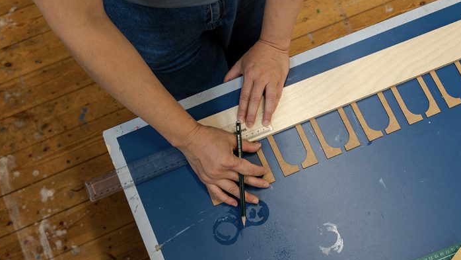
Tell me how far into the scene the pencil seen at [241, 177] sits, measured from the camera. About 106.1 centimetres from the camera.
Give me the range from the camera to the point at [291, 202]. 108.8 centimetres, roughly.
So how far away from us is the point at [288, 166] in this picture? Somewhere near 110.4 centimetres.
